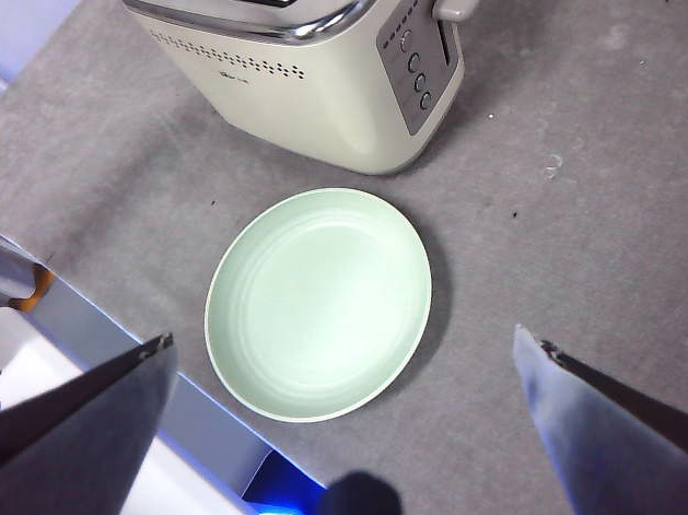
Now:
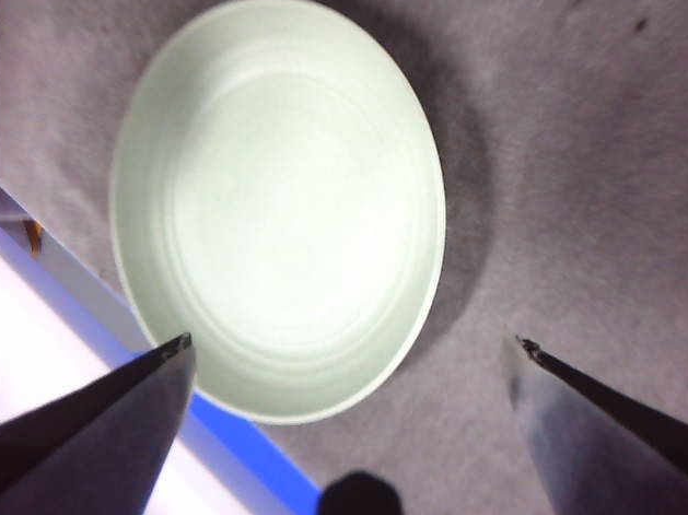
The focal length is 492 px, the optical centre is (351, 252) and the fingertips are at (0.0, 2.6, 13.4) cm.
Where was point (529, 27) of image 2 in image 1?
[466, 213]
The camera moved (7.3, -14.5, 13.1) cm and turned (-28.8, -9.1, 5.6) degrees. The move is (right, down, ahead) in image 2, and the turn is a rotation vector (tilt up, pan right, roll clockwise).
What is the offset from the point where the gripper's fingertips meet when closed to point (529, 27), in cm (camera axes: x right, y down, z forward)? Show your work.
In image 1: (466, 213)
Lens distortion: small
Corrected for the turn = (466, 213) rotated by (28.8, 9.1, -5.6) degrees = (568, -104)
Parallax in y = -104 − 27 = -131 px
Pixels from centre = -104 − 252 = -356 px
Depth = (focal length × move down − pixels from centre × move ahead) ÷ parallax = (492 × (-14.5) − (-356) × 13.1) ÷ (-131) = (-7134 − (-4663.6)) ÷ (-131) = -2470.4 ÷ (-131) = 18.9 cm
Right of the camera = (x − centre x) × depth ÷ focal length = (529 − 351) × 18.9 ÷ 492 = 6.8 cm
Down from the camera = (y − centre y) × depth ÷ focal length = (27 − 252) × 18.9 ÷ 492 = -8.6 cm
Offset = (right, down, depth) − fingertips = (6.8, -8.6, 18.9) − (0.0, 2.6, 13.4) = (6.8, -11.2, 5.5) cm
Would closing now pinch that exact spot? no
